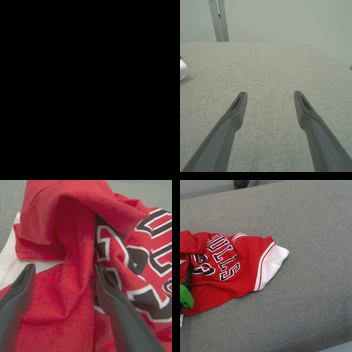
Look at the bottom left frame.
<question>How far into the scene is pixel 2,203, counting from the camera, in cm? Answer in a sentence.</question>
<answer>Along the camera's viewing axis, pixel 2,203 is 16.8 cm out.</answer>
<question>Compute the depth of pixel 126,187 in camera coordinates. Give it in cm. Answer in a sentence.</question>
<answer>Pixel 126,187 sits 25.6 cm from the camera.</answer>
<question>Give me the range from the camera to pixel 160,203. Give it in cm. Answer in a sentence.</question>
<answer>The range from the camera to pixel 160,203 is 25.1 cm.</answer>
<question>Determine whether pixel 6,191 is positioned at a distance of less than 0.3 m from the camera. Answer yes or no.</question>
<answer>Yes</answer>
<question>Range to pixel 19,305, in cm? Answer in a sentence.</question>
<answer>From the viewpoint of this photo, pixel 19,305 is 7.2 cm away.</answer>
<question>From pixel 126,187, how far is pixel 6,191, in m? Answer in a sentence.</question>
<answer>The distance from pixel 126,187 to pixel 6,191 is 0.192 m.</answer>
